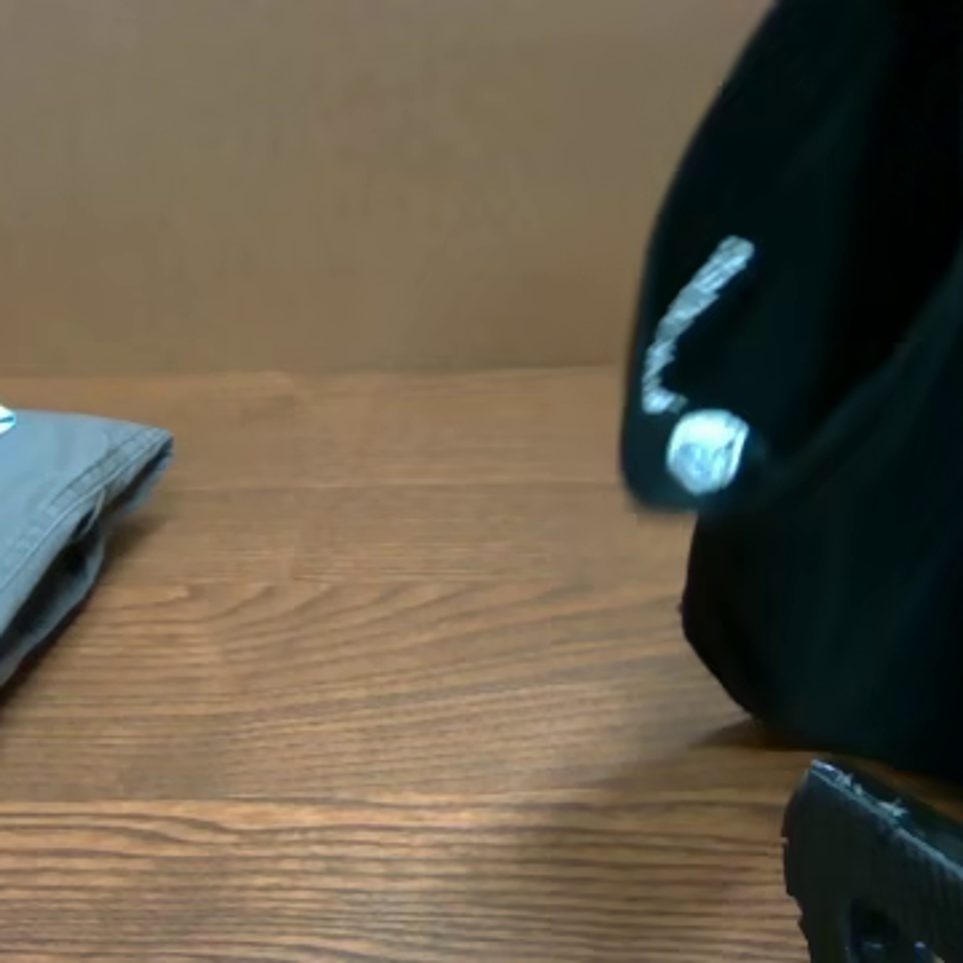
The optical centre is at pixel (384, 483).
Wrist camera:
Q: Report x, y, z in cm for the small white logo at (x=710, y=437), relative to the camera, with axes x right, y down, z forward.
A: [6.2, -0.9, 16.5]
